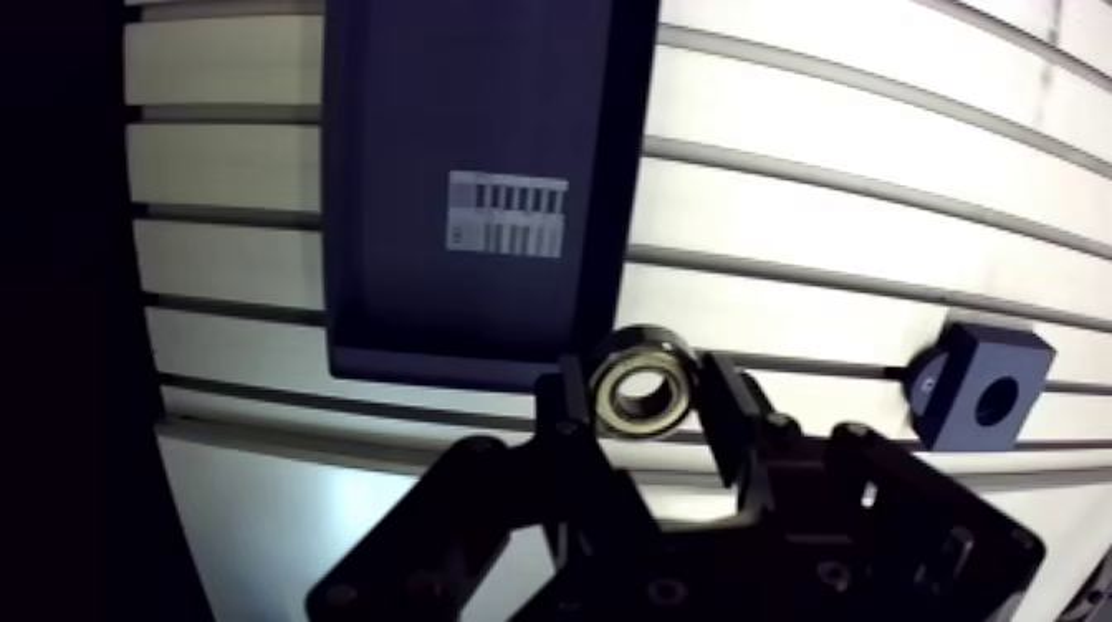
Can you estimate how wide the striped label actually is? Measure in cm. Roughly is fine. Digits only.
5

Please compute the straight-line distance between the dark blue holder block near 975,381 and the striped label near 503,205. Measure in cm. Roughly is fine. Digits only.
27

Report the depth value at the striped label. Measure in cm. Roughly is fine. Digits only.
27

